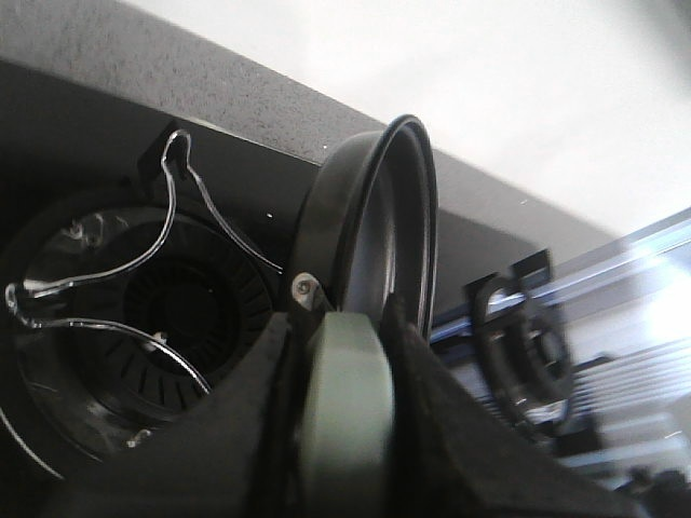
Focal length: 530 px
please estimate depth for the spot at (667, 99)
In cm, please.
67.0 cm

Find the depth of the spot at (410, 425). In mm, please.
85 mm

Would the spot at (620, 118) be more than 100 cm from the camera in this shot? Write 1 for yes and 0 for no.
0

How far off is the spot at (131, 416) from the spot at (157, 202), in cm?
12.8 cm

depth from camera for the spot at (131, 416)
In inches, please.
10.2 in

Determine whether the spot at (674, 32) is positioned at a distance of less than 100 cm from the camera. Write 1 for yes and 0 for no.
1

